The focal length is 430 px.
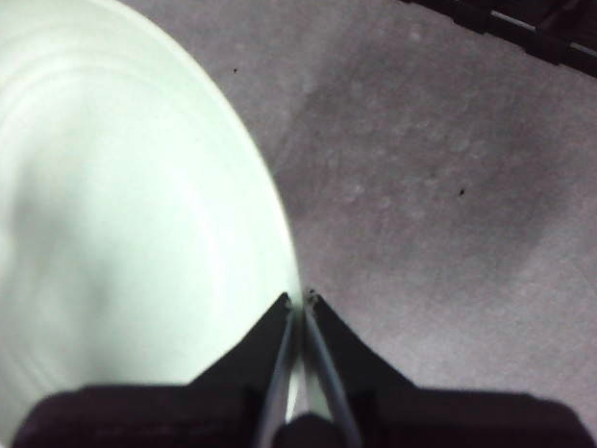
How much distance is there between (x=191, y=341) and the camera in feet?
0.588

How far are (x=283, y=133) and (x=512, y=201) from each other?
184 millimetres

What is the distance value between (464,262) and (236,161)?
21.5cm

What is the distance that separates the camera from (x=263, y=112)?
0.370 metres

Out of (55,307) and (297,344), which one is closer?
(297,344)

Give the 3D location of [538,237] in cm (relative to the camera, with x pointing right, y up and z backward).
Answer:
(16.4, -1.0, -29.5)

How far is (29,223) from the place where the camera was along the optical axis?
0.205 meters

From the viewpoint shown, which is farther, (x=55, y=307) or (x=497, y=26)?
(x=497, y=26)

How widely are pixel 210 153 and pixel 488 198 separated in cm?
22.0

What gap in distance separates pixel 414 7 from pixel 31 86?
0.269 metres

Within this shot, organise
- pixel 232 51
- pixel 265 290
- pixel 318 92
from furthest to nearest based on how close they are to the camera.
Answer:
pixel 232 51, pixel 318 92, pixel 265 290

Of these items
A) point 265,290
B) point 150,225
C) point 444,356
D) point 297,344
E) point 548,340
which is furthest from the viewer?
point 444,356

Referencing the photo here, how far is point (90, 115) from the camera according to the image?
183 millimetres

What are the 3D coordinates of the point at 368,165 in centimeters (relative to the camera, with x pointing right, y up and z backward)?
(5.5, 4.6, -33.8)

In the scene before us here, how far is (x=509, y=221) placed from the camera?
0.302 meters

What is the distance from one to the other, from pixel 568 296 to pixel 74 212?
30.0 cm

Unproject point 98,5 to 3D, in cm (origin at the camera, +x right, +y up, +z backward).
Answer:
(-6.9, 7.6, -15.1)

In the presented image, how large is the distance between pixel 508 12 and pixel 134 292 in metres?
0.288

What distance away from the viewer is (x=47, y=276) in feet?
0.673

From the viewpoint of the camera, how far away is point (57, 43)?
169 mm

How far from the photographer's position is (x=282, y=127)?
0.364 m

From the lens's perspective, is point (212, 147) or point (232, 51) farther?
point (232, 51)

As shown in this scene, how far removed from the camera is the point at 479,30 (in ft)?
1.010
